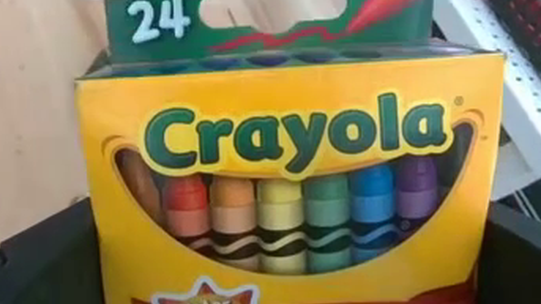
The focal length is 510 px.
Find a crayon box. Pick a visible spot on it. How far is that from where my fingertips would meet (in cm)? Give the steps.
Where the fingertips would meet: pixel (298, 208), depth ≈ 10.9 cm
Crayon box: pixel (291, 147), depth ≈ 8.3 cm
Ahead = object depth - fingertip depth = 8.3 - 10.9 = -2.6 cm
Right of the fingertips ≈ -0.4 cm
Down from the fingertips ≈ -1.4 cm
Straight-line distance = √(ahead² + right² + down²) = √((-2.6)² + (-0.4)² + (-1.4)²) = 3.0 cm
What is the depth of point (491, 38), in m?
0.230
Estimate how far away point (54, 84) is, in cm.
25.1
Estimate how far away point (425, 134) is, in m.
0.084
